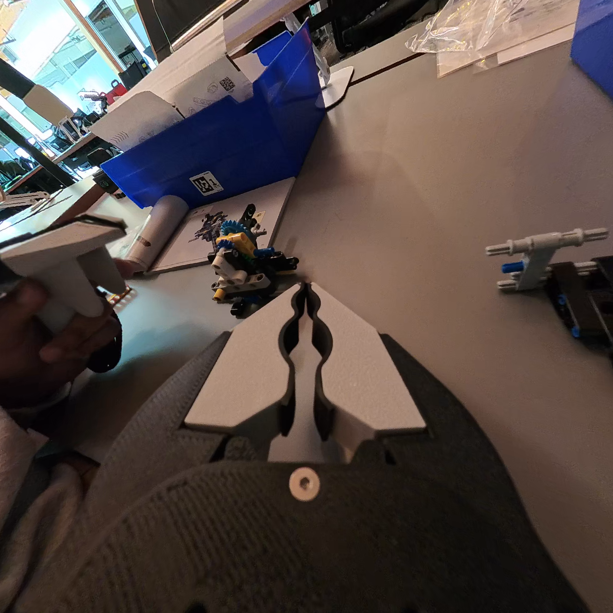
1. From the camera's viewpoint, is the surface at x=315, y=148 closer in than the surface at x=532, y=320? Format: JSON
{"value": false}
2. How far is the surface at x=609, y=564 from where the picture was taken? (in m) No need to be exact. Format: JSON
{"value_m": 0.08}
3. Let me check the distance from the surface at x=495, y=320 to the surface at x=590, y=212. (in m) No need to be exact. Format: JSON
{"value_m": 0.09}
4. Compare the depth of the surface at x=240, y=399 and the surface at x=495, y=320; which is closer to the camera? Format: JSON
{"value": "surface at x=240, y=399"}
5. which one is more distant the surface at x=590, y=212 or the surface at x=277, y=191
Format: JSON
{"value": "surface at x=277, y=191"}
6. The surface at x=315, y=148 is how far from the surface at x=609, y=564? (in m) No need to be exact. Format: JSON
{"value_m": 0.41}
